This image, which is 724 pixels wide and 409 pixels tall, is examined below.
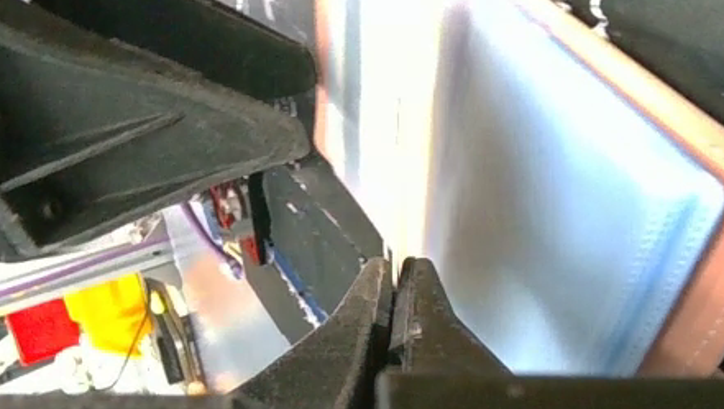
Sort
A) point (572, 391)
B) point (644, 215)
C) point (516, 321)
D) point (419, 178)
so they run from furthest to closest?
point (419, 178) > point (516, 321) > point (644, 215) > point (572, 391)

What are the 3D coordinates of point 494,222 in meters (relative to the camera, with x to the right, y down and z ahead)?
(0.031, 0.004, 0.162)

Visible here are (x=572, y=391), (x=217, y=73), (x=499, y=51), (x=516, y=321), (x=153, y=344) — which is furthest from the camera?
(x=153, y=344)

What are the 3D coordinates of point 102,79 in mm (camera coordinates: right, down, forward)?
(-66, -32, 188)

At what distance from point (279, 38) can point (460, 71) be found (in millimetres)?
91

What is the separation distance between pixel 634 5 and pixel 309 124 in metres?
0.156

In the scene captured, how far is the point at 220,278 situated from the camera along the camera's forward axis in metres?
0.571

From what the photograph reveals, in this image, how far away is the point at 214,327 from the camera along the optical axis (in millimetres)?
671

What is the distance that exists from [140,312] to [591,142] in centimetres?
92.1

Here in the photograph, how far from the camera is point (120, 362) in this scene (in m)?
0.974

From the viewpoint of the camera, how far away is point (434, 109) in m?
0.175

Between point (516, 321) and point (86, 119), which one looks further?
point (86, 119)

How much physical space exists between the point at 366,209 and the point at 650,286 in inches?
4.91

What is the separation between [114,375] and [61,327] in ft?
0.415

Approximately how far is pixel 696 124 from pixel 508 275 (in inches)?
2.54

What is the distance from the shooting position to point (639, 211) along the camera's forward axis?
11.7 cm

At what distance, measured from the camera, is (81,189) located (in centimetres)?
20.9

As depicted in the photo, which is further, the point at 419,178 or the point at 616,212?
the point at 419,178

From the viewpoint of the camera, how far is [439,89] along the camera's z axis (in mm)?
170

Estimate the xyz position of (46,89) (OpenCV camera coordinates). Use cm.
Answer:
(-7.9, -2.9, 18.9)

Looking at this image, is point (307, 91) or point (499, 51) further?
point (307, 91)

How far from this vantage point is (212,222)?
52.4cm

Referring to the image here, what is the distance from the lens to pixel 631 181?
0.383ft
